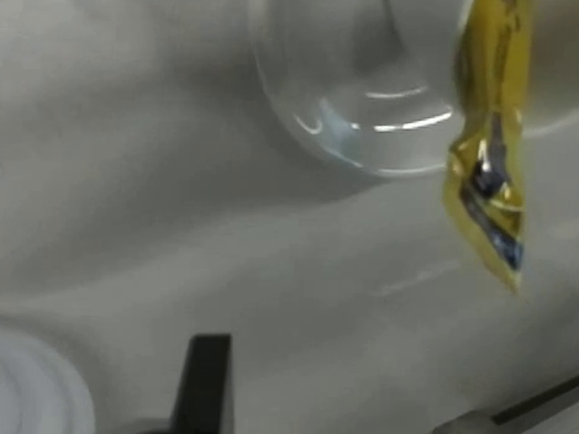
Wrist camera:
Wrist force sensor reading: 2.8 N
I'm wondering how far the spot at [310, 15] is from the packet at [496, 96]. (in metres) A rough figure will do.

About 0.06m

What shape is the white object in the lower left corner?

The part in view has a rounded, circular edge.

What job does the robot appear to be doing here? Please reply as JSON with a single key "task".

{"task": "handling a small wrapped item near a clear container"}

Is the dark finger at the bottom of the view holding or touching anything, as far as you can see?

Nothing that can be seen

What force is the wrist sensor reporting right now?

2.8 N

